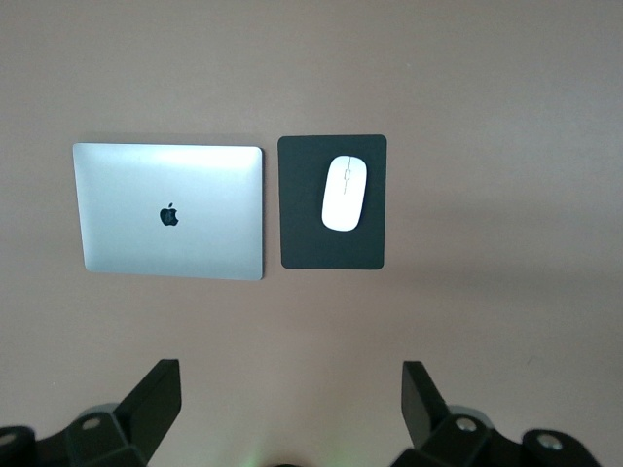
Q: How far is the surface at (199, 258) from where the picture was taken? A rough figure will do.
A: 24in
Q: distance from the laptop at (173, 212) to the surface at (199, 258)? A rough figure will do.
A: 3in
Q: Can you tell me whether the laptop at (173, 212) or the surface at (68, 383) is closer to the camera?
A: The laptop at (173, 212)
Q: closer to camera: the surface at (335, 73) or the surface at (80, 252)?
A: The surface at (335, 73)
